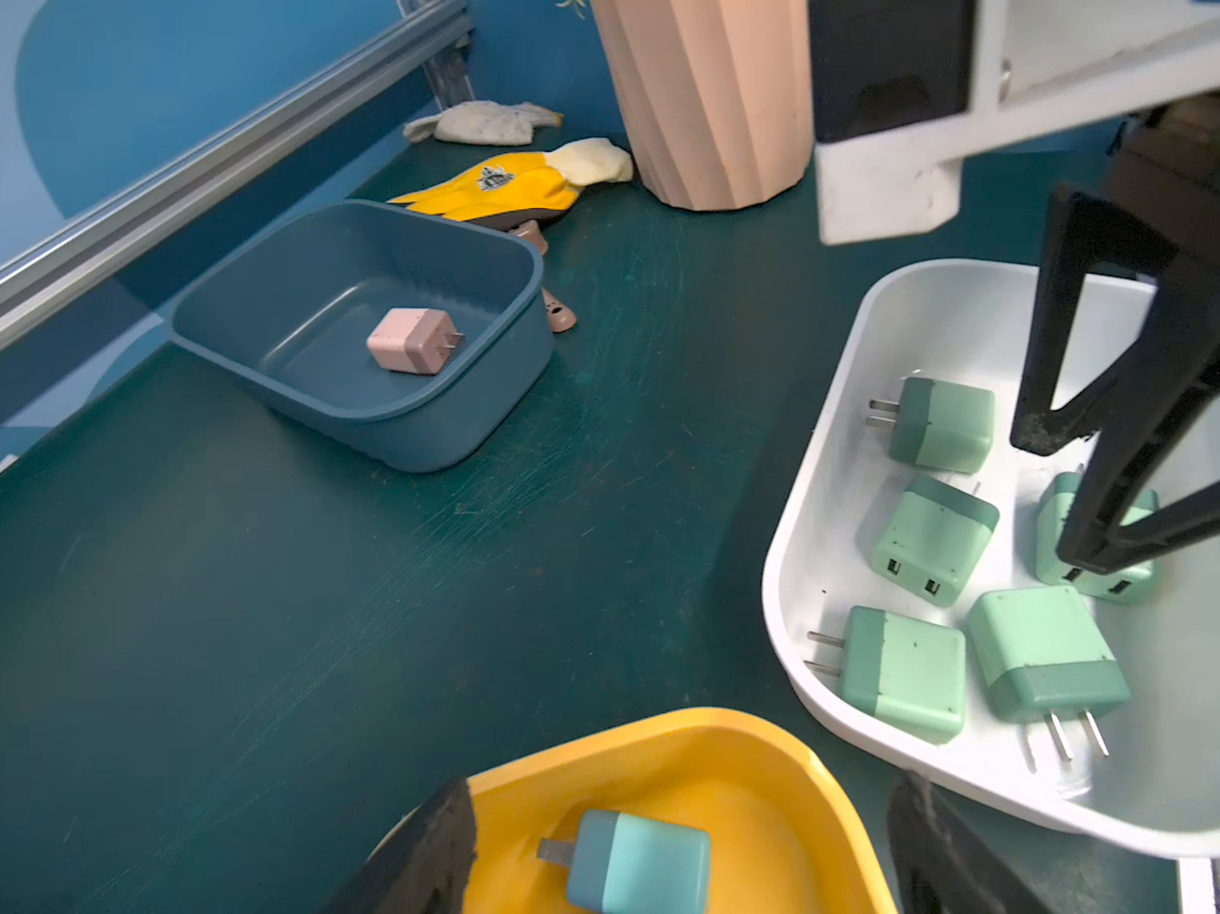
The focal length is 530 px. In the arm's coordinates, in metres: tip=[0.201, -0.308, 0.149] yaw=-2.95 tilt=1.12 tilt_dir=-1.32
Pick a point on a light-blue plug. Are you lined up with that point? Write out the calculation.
Light-blue plug: at (640, 860)
Where the gripper would land if lowered vertically: (723, 836)
Offset right in the image ≈ -0.025 m
Offset up in the image ≈ -0.008 m
Image right, in the arm's axes = (cos(yaw), sin(yaw)) = (cos(-2.95), sin(-2.95)) = (-0.982, -0.190)
Image up, in the arm's axes = (-sin(yaw), cos(yaw)) = (0.190, -0.982)
Move = offset right · image right + offset up · image up = -0.025 · (-0.982, -0.190) + (-0.008) · (0.190, -0.982) = (0.023, 0.013) m
Target = tip + move = (0.201, -0.308) + (0.023, 0.013) = (0.224, -0.295) m
Distance to move = √(0.023² + 0.013²) = 0.026 m
Lined up (within 0.02 m)? 0.026 ≥ 0.02, so no
